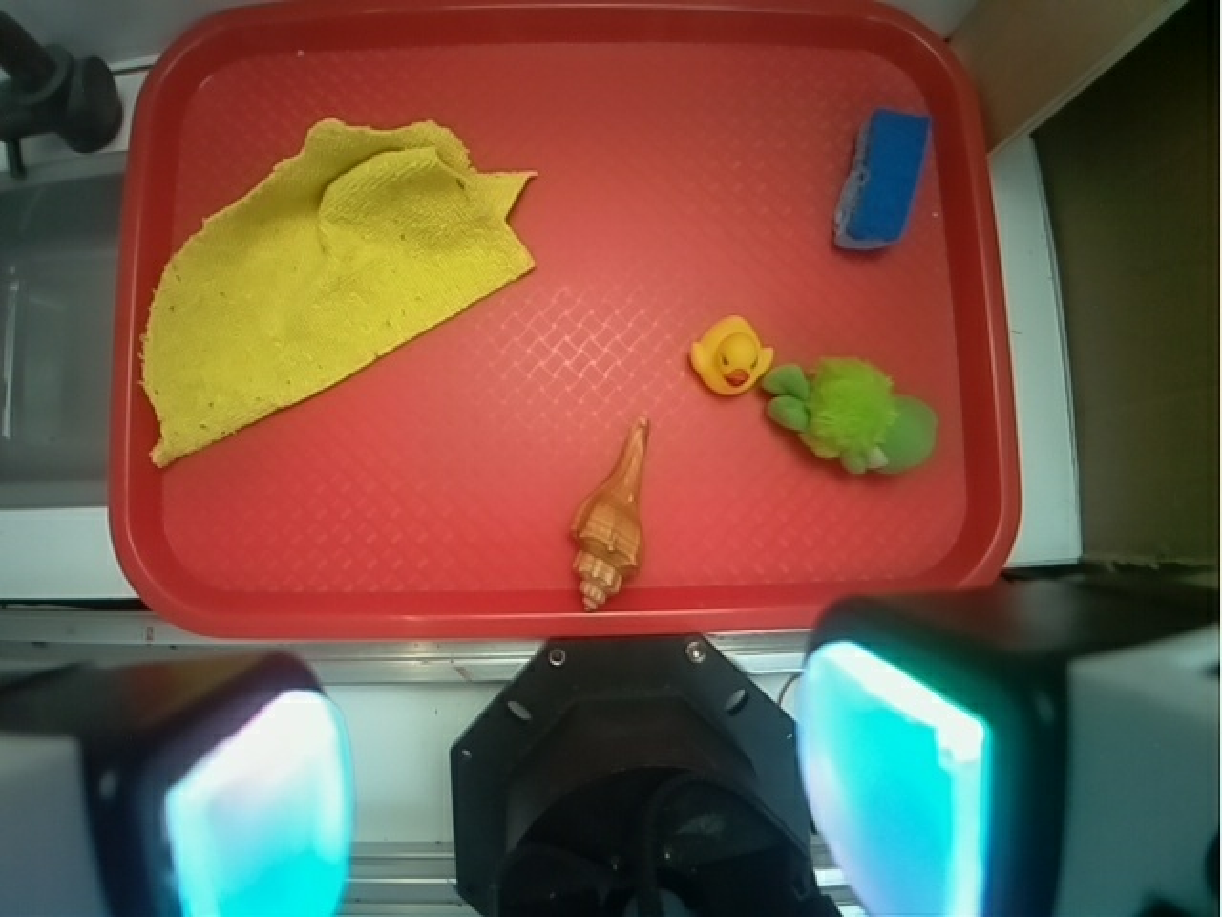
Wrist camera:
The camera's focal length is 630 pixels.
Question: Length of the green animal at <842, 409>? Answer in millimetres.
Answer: 72 mm

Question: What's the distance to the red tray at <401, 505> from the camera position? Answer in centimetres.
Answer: 28.0 cm

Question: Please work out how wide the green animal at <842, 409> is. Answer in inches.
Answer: 1.7 in

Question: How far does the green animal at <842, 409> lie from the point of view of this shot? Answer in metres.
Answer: 0.257 m

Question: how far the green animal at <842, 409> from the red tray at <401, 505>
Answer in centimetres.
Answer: 19.3 cm

